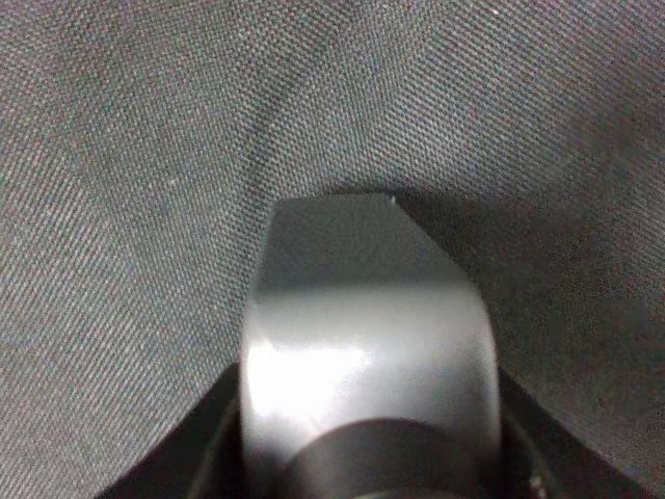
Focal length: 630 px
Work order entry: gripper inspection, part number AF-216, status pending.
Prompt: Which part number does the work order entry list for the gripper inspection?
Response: The work order lists part number AF-216.

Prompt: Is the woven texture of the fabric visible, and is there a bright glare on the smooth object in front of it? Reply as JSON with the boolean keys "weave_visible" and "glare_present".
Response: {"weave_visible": true, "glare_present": true}

Prompt: The spot located at (363, 312) or the spot at (108, 394): which one is nearer the camera? Answer in a sentence.
Response: For the spot located at (363, 312) versus the spot at (108, 394), closer to the camera is the spot located at (363, 312).

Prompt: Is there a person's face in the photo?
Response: No, there isn't.

Prompt: Distance, the spot at (91, 187) to the spot located at (363, 312)? Answer in a sentence.
Response: distance from the spot at (91, 187) to the spot located at (363, 312) is roughly 0.141 metres

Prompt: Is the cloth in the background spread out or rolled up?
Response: Spread out

